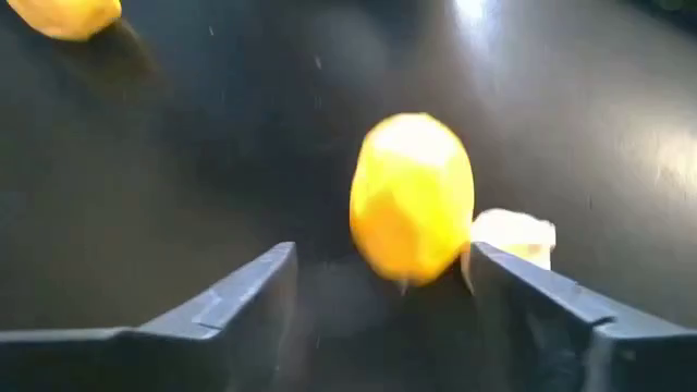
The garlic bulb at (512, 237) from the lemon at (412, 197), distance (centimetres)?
approx. 4.9 centimetres
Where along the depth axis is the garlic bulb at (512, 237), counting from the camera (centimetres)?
approx. 13.5 centimetres
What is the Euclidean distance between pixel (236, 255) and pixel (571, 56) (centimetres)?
approx. 22.9 centimetres
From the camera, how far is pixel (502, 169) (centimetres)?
approx. 17.9 centimetres
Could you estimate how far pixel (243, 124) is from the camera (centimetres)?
approx. 19.2 centimetres
